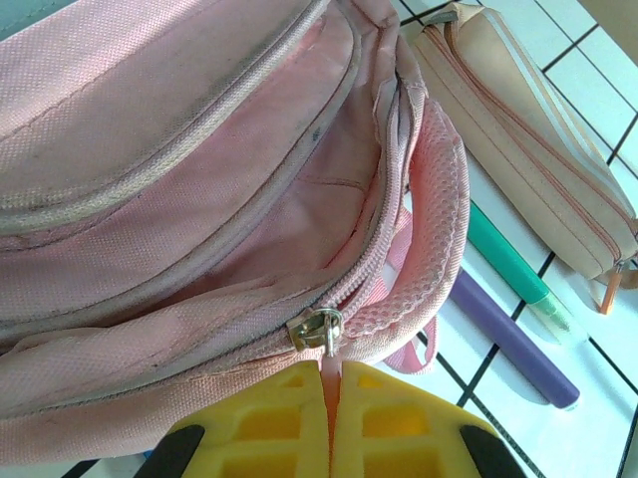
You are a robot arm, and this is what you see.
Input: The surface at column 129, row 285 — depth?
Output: 0.139 m
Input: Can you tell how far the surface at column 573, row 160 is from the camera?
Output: 0.277 m
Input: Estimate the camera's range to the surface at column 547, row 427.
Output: 0.214 m
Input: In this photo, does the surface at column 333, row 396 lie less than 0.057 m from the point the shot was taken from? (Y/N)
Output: N
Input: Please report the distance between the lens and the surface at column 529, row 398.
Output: 0.216 m
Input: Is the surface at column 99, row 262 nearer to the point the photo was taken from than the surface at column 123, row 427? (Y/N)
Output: N
